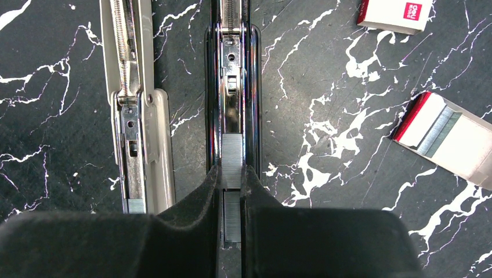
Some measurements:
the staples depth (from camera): 0.15 meters
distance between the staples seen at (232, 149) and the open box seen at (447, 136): 0.15 meters
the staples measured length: 0.03 meters
